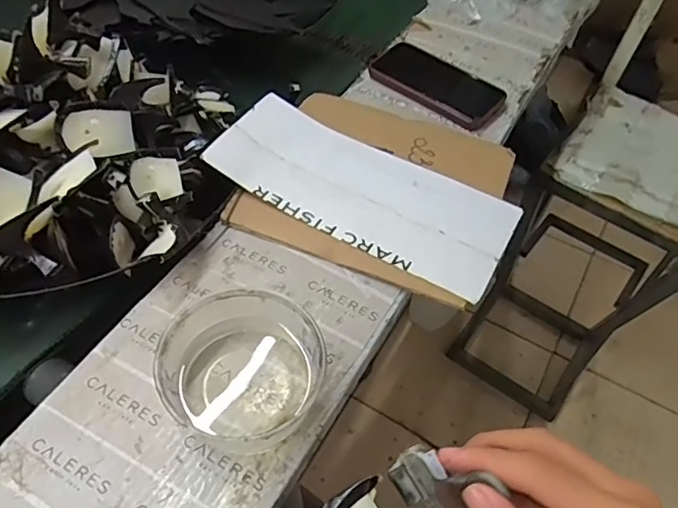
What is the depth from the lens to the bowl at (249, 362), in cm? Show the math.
Edge pixels: (153, 369), (325, 369)
Real span across the line of sight ≈ 13.1 cm
Span in the image = 325 - 153 = 172 px
Focal length ≈ 530 px
Depth = focal length * real span / span in the image = 530 * 13.1 / 172 = 40.4 cm
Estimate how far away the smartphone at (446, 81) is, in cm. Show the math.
Edge pixels: (378, 57), (498, 116)
Real span across the line of sight ≈ 16.0 cm
Span in the image = sqrt((498 - 378)^2 + (116 - 57)^2) = 134 px
Depth = focal length * real span / span in the image = 530 * 16.0 / 134 = 63.3 cm
